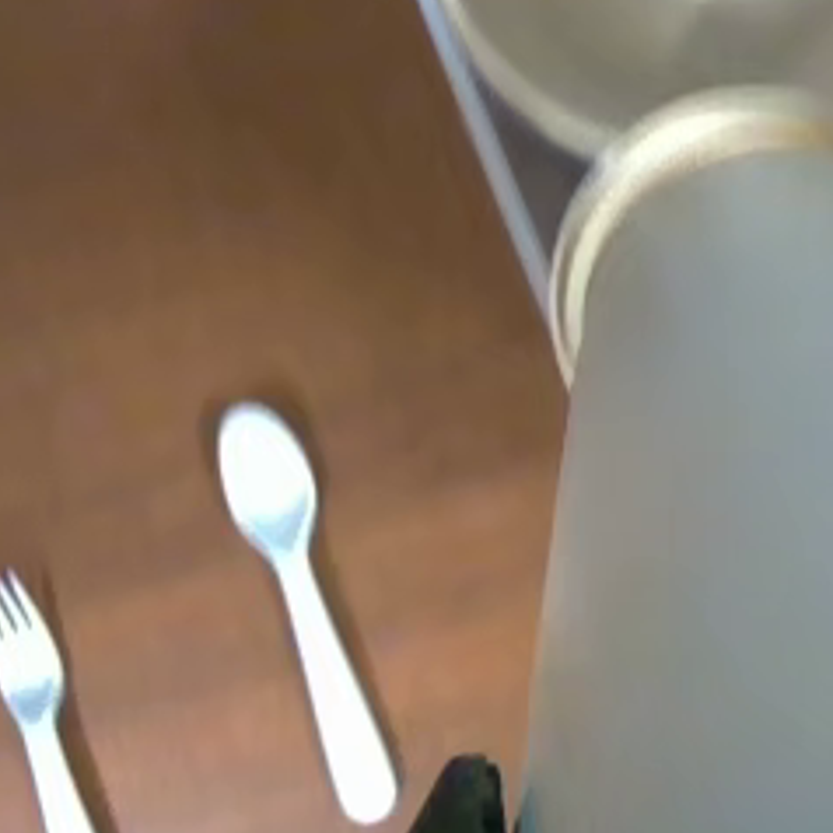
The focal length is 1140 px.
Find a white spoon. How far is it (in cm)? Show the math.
Location: (267, 481)
Opposite edges: (241, 403), (380, 822)
Apparent size = √((380 − 241)² + (822 − 403)²) = 441 px
Actual size ≈ 16.8 cm
Depth = focal length × actual size ÷ apparent size = 1140 × 16.8 ÷ 441 = 43.4 cm
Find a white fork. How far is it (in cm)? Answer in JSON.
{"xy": [26, 659], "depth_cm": 43.6}
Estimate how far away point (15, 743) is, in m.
0.441
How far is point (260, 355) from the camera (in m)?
0.438
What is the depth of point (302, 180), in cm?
43.7
